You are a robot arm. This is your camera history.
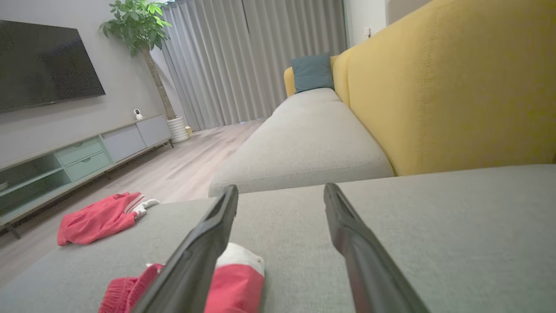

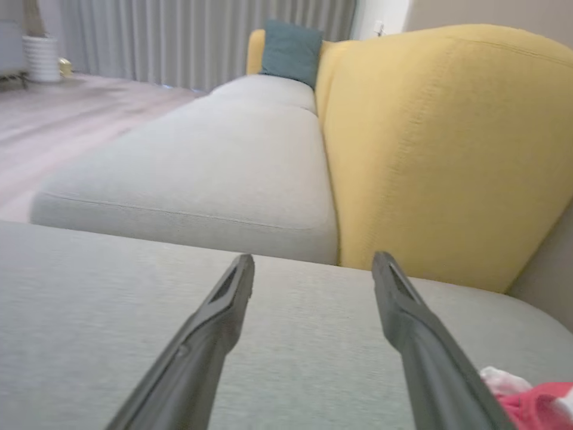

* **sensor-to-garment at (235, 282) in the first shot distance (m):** 0.20
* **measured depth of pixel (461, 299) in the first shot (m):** 0.18
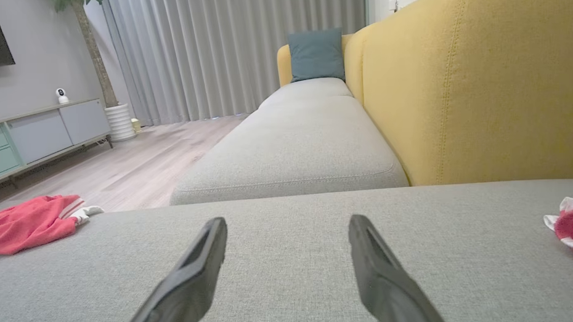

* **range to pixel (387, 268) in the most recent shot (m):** 0.08
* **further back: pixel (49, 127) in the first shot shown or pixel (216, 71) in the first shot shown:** pixel (216, 71) in the first shot shown
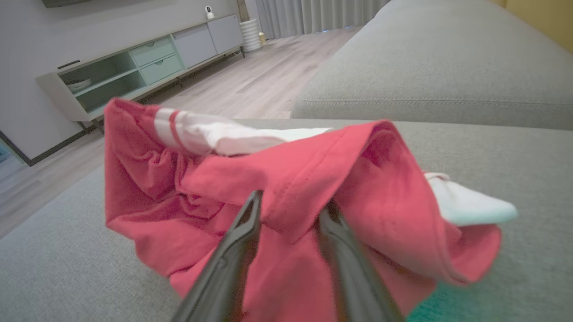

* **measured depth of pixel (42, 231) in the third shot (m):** 0.45
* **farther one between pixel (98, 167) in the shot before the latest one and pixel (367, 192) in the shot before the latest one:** pixel (98, 167) in the shot before the latest one
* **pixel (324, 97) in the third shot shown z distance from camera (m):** 1.56
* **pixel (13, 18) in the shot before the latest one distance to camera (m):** 2.58
